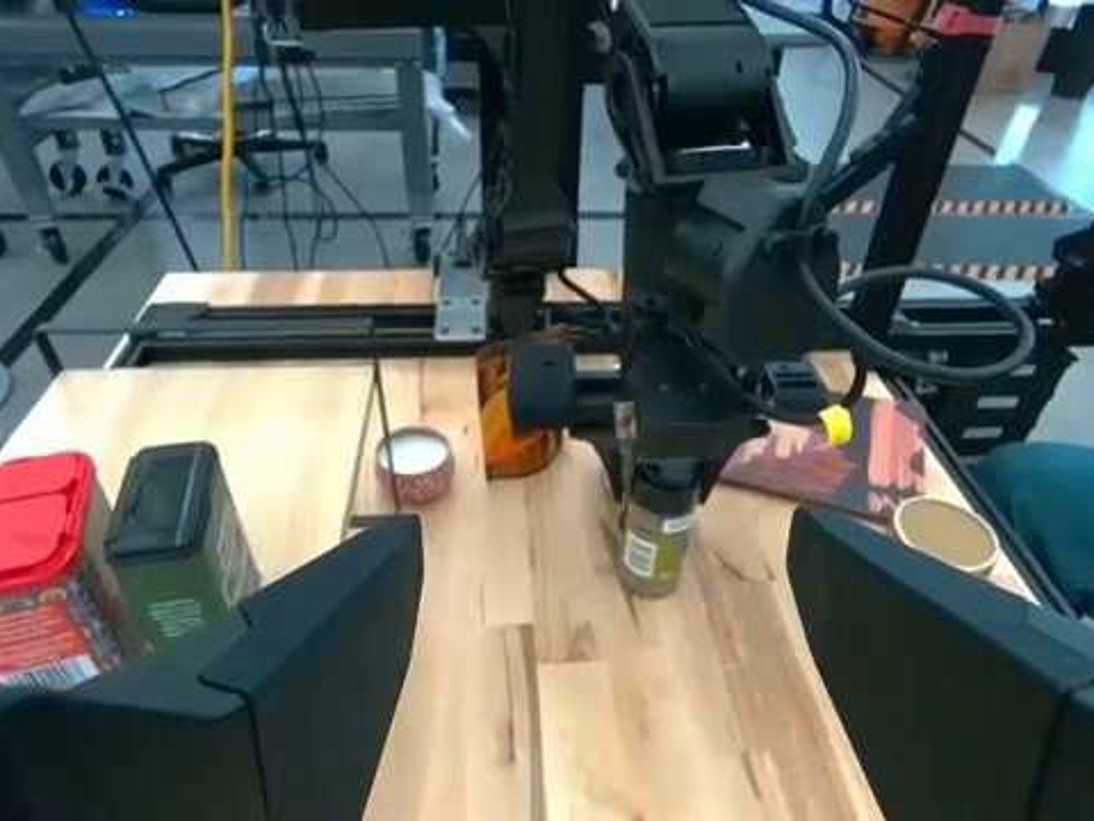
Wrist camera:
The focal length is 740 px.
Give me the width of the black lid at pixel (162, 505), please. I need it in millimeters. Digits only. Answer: 32
